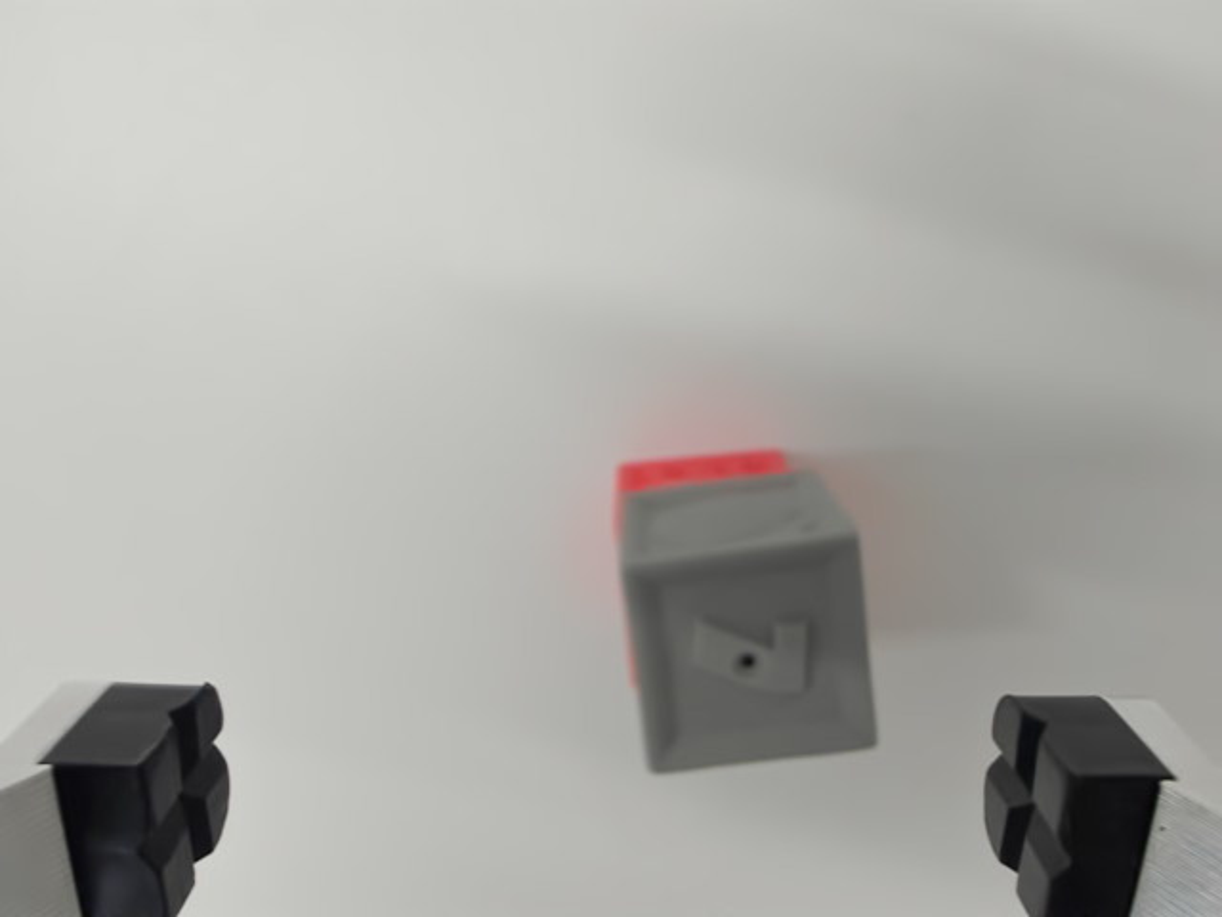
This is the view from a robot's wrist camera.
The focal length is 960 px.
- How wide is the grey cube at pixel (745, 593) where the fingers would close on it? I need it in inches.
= 2.1
